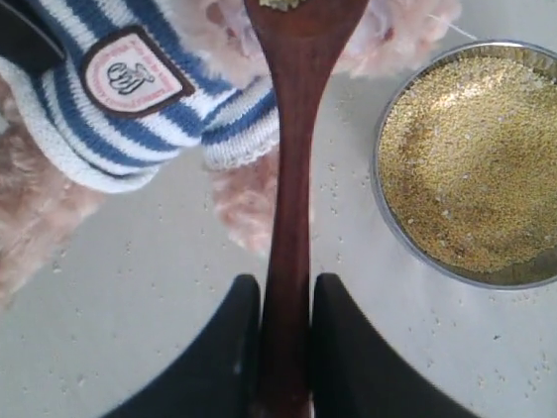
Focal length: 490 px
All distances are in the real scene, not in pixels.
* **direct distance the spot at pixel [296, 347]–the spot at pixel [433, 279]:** 24.8 cm
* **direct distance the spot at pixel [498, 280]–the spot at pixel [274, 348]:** 20.8 cm
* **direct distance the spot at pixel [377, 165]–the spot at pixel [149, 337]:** 18.6 cm
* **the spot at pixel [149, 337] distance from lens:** 33.0 cm
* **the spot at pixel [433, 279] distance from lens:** 32.7 cm
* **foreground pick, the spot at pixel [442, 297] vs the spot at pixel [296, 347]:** the spot at pixel [296, 347]
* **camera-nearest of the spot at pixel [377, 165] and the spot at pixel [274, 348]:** the spot at pixel [274, 348]
